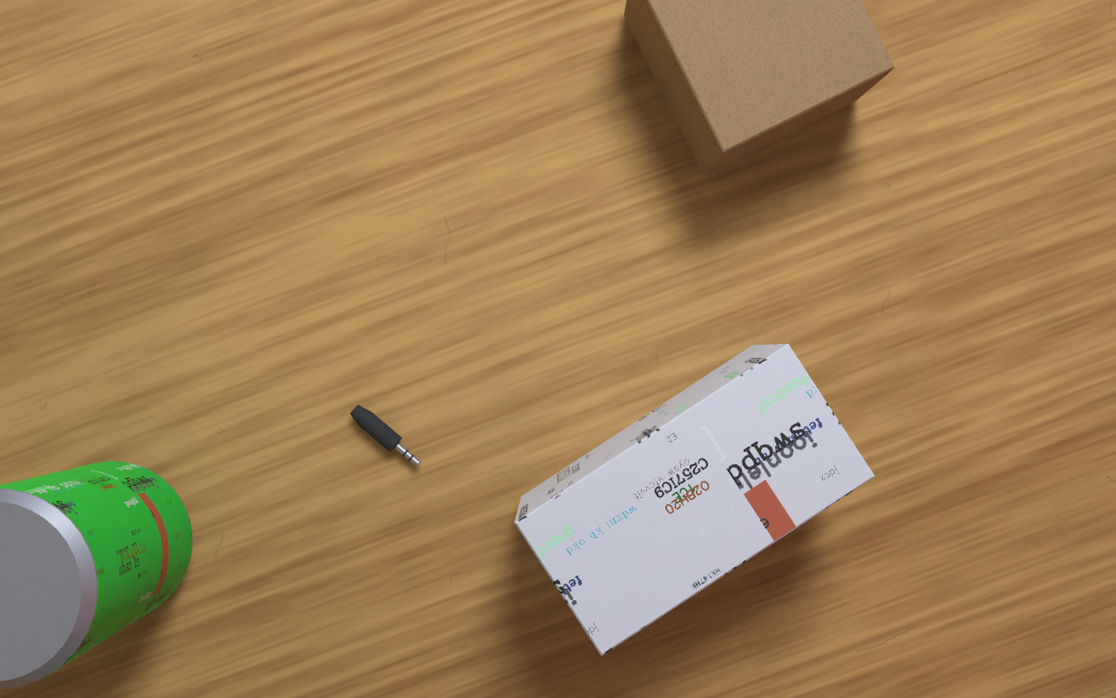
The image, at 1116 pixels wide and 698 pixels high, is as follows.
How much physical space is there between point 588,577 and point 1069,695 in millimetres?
252

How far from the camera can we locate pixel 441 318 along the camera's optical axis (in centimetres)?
49.6

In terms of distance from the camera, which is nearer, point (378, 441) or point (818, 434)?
point (818, 434)

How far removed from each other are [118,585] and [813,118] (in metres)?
0.355

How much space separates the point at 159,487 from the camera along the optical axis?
480mm

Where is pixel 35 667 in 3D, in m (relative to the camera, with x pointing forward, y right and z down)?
(0.385, -0.191, 0.116)

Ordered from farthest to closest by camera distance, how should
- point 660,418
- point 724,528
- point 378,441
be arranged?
point 378,441 → point 660,418 → point 724,528

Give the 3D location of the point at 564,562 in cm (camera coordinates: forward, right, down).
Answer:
(41.6, 0.3, 8.4)

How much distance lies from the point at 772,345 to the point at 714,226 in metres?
0.079

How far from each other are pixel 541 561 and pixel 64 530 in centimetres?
17.8

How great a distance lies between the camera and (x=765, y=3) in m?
0.438

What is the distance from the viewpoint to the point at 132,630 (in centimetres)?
49.5

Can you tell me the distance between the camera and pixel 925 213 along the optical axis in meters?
0.496

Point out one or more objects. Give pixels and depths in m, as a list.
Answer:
- can (84,561): 0.387 m
- plug (381,433): 0.487 m

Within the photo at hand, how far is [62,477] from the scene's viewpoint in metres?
0.428

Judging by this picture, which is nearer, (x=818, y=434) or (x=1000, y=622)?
(x=818, y=434)

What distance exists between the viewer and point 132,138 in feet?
1.629

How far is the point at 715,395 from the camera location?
0.417m
